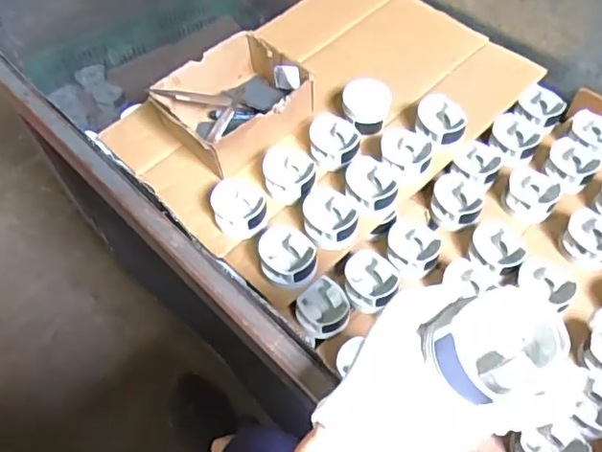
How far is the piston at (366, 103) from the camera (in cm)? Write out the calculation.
Endpoints: (366, 77), (366, 135)
Physical size ≈ 9.3 cm
Apparent size = 135 - 77 = 58 px
Focal length ≈ 550 px
Depth = focal length × physical size / apparent size = 550 × 9.3 / 58 = 88.2 cm
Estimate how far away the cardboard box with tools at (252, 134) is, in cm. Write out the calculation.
Endpoints: (180, 140), (293, 60)
Physical size ≈ 22.3 cm
Apparent size = √((293 - 180)² + (140 - 60)²) = 138 px
Depth = focal length × physical size / apparent size = 550 × 22.3 / 138 = 88.9 cm
